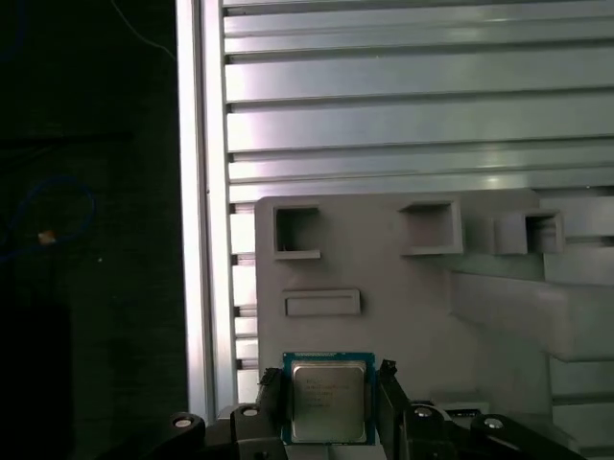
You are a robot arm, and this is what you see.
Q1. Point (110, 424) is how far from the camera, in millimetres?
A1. 1127 mm

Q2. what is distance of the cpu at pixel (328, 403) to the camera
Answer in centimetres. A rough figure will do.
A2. 15 cm

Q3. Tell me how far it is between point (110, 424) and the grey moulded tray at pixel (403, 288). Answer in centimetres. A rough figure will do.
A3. 119 cm

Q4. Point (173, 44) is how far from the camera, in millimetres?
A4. 1188 mm

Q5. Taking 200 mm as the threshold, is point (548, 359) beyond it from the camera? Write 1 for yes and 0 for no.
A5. 1

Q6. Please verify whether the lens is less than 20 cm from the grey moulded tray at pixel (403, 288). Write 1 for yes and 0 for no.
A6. 0

